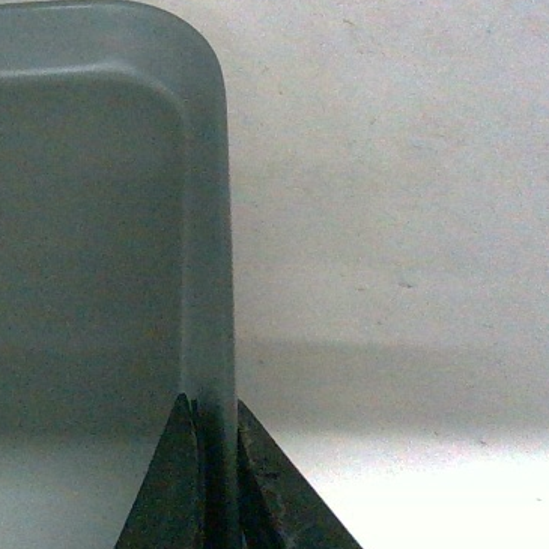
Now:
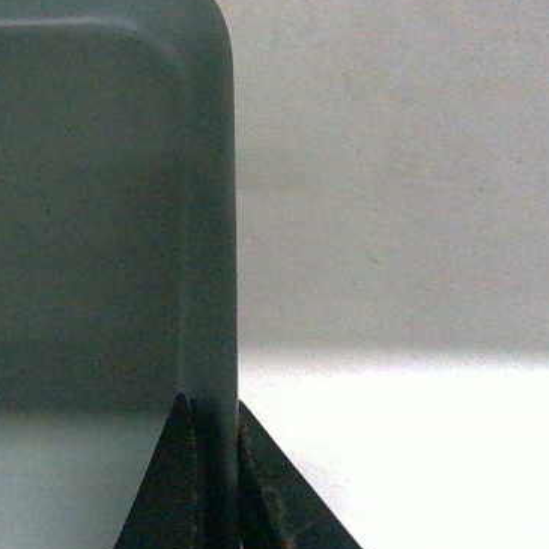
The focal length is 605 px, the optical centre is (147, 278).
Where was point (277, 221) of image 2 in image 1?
[260, 217]
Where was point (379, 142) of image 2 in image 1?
[413, 97]
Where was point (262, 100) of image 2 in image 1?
[236, 45]
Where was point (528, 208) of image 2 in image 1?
out of view
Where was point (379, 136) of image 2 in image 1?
[412, 89]
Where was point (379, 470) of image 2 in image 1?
out of view
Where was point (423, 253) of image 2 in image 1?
[500, 262]
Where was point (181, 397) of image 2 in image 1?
on the gripper
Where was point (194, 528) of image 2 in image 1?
on the gripper
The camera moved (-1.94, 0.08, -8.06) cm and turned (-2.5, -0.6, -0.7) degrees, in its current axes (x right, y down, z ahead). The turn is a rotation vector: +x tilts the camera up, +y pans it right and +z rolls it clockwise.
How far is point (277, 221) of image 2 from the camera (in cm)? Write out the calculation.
Same point in image 1: (260, 217)
Lens distortion: small
Corrected for the turn = (260, 217) rotated by (2.5, 0.6, 0.7) degrees = (268, 191)
Parallax in y = 191 − 221 = -30 px
Pixels from centre = 191 − 278 = -87 px
Depth = (focal length × move down − pixels from centre × move ahead) ÷ parallax = (605 × 0.08 − (-87) × (-8.06)) ÷ (-30) = (48.4 − 701.22) ÷ (-30) = -652.82 ÷ (-30) = 21.8 cm
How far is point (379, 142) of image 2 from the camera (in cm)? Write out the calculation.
Same point in image 1: (413, 97)
Lens distortion: small
Corrected for the turn = (413, 97) rotated by (2.5, 0.6, 0.7) degrees = (427, 70)
Parallax in y = 70 − 142 = -72 px
Pixels from centre = 70 − 278 = -208 px
Depth = (focal length × move down − pixels from centre × move ahead) ÷ parallax = (605 × 0.08 − (-208) × (-8.06)) ÷ (-72) = (48.4 − 1676.48) ÷ (-72) = -1628.08 ÷ (-72) = 22.6 cm
